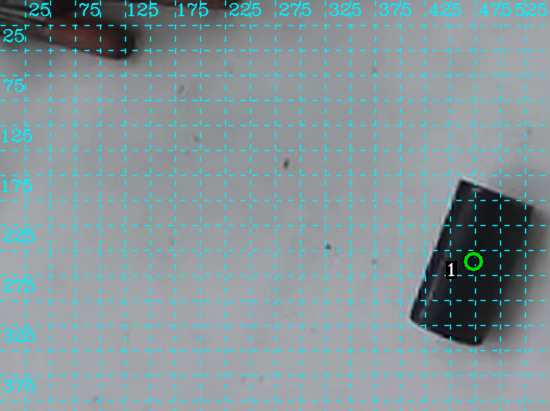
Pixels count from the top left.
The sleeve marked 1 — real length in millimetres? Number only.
34
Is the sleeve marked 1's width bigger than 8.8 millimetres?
Yep.
